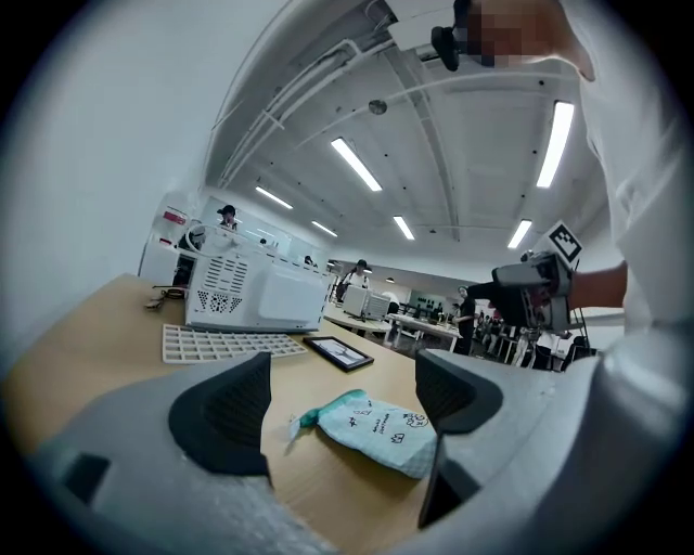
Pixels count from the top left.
Q: please estimate depth for point (480,199)
Give it in m.
A: From the lens, point (480,199) is about 2.7 m away.
Q: camera distance: point (337,244) less than point (293,201)? Reply YES or NO.
A: NO
Q: Let me know the depth of point (338,253). Give it in m.
A: Along the camera's viewing axis, point (338,253) is 6.3 m out.
Q: What is the depth value of point (242,341)? Give it in m.
A: Point (242,341) is at a depth of 0.4 m.
